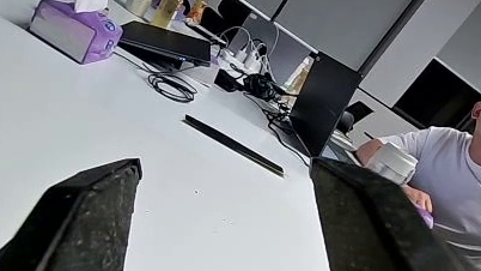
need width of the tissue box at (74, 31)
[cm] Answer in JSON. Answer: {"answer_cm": 9.2}
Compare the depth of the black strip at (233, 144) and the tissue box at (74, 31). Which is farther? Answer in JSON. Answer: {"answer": "black strip"}
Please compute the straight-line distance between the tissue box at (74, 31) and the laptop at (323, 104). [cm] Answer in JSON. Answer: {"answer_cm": 64.1}
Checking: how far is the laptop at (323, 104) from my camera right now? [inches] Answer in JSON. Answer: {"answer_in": 37.1}
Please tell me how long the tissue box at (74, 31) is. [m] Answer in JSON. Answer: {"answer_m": 0.131}
